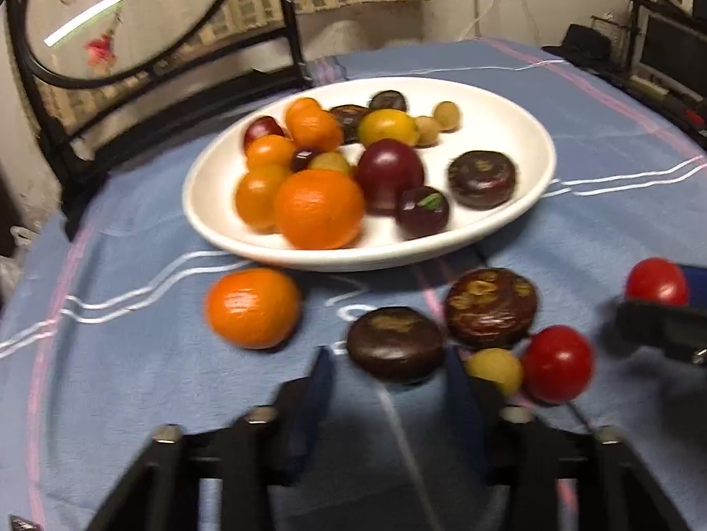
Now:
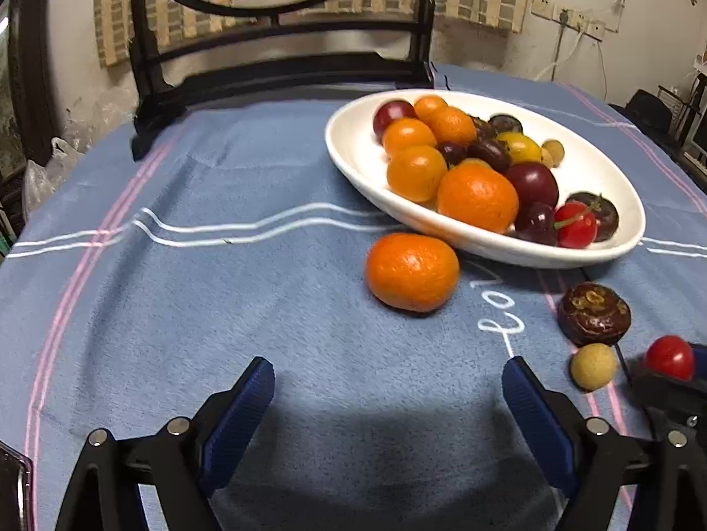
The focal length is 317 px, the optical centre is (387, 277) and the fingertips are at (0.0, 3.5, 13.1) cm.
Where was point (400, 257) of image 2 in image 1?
[222, 302]
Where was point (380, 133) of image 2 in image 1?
[247, 159]
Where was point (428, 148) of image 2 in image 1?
[265, 167]
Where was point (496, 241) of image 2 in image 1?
[323, 256]
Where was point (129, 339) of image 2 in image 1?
[75, 413]
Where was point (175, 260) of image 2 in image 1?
[97, 335]
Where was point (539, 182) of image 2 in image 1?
[393, 162]
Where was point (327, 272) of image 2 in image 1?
[193, 323]
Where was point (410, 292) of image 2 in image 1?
[239, 335]
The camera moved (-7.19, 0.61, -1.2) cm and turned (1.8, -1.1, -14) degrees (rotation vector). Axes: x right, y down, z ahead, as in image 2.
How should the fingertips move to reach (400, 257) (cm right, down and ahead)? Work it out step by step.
Same point in image 1: (222, 302)
Lens distortion: too large to triangulate
Estimated depth ≈ 13.1 cm
Right of the camera = (x - centre x) * depth / focal length = (400 - 387) * 13.1 / 317 = 0.5 cm
Down from the camera = (y - centre y) * depth / focal length = (257 - 277) * 13.1 / 317 = -0.8 cm
Offset = (right, down, depth) - fingertips = (0.5, -0.8, 13.1) - (0.0, 3.5, 13.1) = (0.5, -4.3, 0.0) cm
If I closed now, would that point be between the fingertips? no
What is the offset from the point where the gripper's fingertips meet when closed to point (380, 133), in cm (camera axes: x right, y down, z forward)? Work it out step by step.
Same point in image 1: (247, 159)
Lens distortion: too large to triangulate
Estimated depth ≈ 23.4 cm
Right of the camera ≈ -0.6 cm
Down from the camera ≈ -11.4 cm
Offset = (right, down, depth) - fingertips = (-0.6, -11.4, 23.4) - (0.0, 3.5, 13.1) = (-0.6, -14.9, 10.3) cm
If I closed now, would that point be between the fingertips? no
